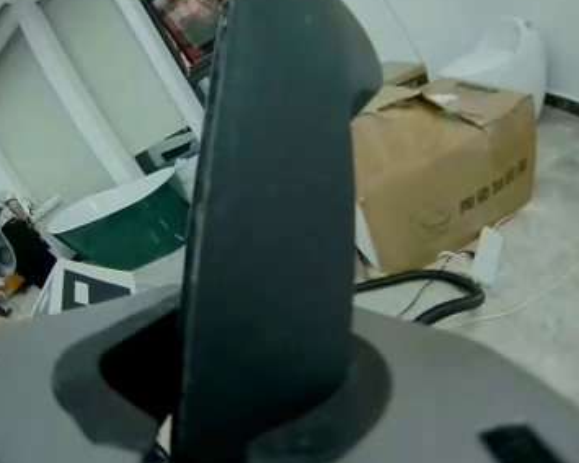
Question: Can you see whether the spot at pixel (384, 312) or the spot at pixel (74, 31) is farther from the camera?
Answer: The spot at pixel (74, 31)

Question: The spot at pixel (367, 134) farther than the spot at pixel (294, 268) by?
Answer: About 58.0 cm

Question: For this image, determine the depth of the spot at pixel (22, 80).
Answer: About 118.2 cm

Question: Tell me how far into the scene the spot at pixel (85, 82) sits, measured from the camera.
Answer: About 137.3 cm

